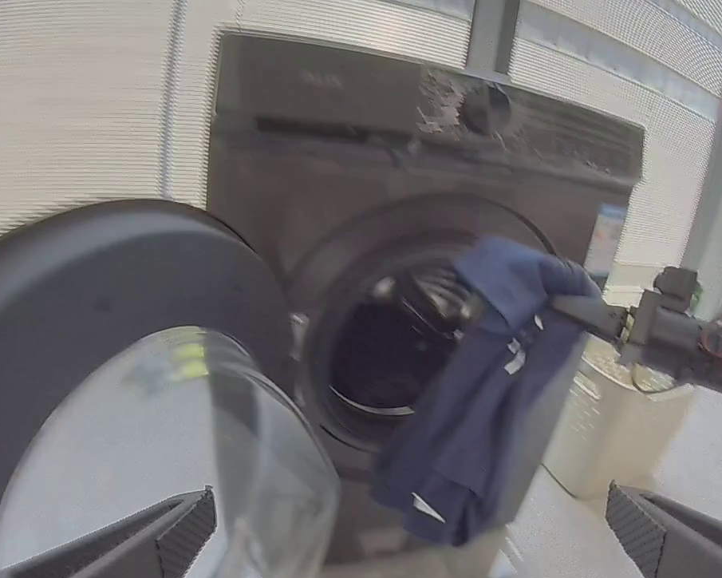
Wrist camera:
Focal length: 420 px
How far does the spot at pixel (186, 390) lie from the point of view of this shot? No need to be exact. Its depth is about 0.25 meters.
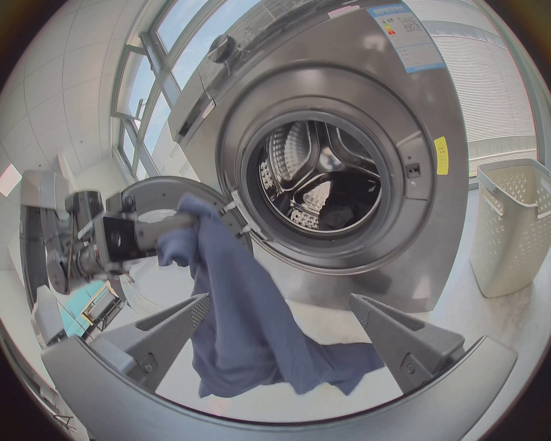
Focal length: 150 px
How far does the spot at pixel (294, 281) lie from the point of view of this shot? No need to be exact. Its depth is about 0.48 meters.
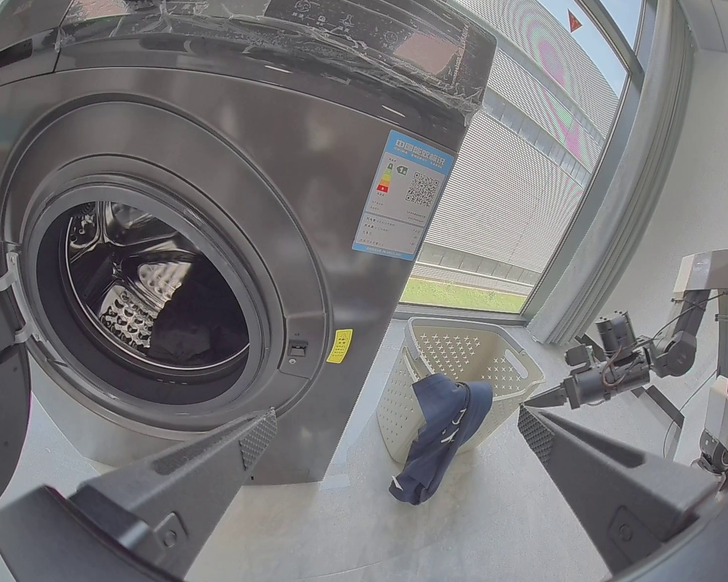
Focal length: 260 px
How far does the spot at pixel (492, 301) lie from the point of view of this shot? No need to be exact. Its depth is about 1.58 meters.
